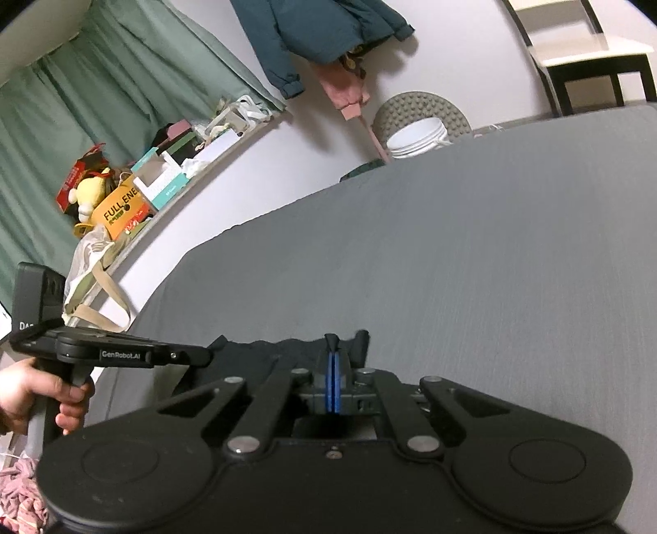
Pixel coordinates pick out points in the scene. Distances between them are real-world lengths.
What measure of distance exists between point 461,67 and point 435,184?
4.041 ft

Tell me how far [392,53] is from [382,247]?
1341mm

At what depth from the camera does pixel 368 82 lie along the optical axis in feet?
4.14

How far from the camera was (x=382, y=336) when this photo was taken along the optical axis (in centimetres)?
19.9

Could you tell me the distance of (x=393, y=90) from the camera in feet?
4.13

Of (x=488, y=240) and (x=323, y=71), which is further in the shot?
(x=323, y=71)

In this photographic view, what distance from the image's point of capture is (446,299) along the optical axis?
0.611 ft

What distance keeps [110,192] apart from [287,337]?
118.1 centimetres

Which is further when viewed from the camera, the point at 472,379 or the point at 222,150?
the point at 222,150

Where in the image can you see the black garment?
[267,357]

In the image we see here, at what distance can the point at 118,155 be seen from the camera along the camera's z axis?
1.17m

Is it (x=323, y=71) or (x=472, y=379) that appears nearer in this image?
(x=472, y=379)

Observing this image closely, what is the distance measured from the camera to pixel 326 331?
236 mm

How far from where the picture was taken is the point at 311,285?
0.29 meters

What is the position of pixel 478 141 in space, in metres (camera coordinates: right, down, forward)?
(0.160, -0.160, 0.290)

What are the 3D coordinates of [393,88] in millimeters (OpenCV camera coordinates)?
(282, -950, 1245)

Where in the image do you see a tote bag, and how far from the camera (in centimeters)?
(95, 267), 67.8 centimeters

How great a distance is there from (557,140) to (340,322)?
26.7 centimetres

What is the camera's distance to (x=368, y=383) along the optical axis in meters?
0.10
